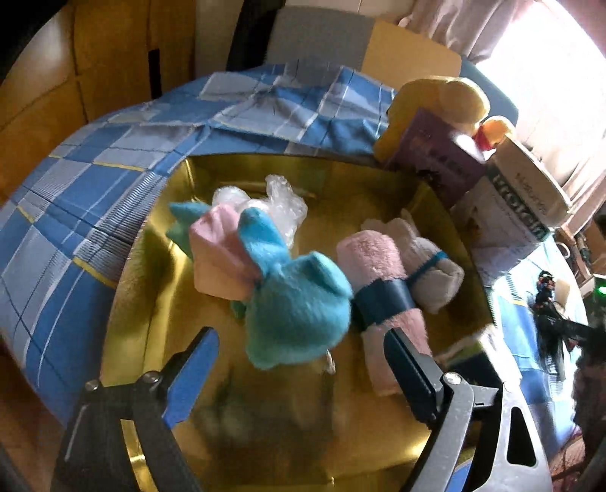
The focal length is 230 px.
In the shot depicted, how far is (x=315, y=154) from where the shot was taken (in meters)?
0.305

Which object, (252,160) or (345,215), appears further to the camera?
(345,215)

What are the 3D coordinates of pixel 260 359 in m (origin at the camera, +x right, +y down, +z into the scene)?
(-0.026, 0.062, 0.141)

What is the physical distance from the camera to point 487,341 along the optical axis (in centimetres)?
10.5

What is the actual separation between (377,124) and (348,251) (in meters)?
0.377

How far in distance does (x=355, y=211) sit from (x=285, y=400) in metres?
0.205

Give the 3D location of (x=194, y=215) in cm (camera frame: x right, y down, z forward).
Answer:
(-7.5, -3.5, 15.1)

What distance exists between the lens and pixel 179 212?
0.155m

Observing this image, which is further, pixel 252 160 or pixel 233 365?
pixel 252 160

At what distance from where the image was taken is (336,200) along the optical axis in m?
0.259

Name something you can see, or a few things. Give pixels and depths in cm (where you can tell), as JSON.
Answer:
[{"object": "clear plastic bag", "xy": [280, 201]}, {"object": "pink rolled towel", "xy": [383, 280], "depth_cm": 16.1}, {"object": "white rolled cloth", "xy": [432, 265], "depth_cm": 16.3}, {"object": "gold tray", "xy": [144, 288], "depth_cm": 14.8}]

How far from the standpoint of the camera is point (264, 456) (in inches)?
4.64

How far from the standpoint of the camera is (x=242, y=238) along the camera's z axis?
0.127 metres

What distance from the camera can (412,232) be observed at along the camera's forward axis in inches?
7.70

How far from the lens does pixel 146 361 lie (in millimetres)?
138

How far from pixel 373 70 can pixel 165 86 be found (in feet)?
2.991

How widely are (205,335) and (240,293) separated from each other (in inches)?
1.69

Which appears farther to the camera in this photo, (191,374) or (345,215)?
(345,215)
